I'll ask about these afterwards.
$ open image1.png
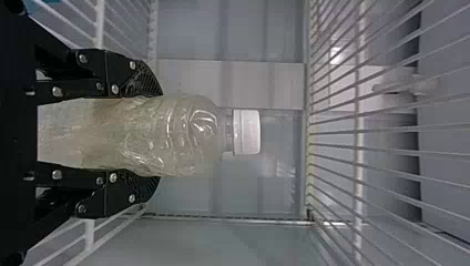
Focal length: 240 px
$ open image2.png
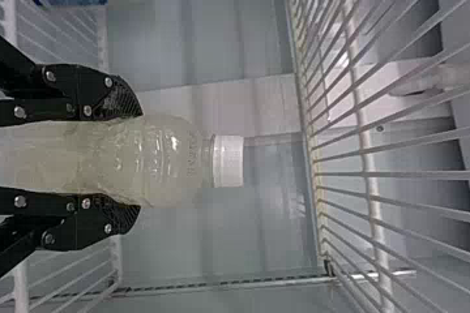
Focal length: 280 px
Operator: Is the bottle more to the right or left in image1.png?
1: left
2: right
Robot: 1
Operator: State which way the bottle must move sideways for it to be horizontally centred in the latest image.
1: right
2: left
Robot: 1
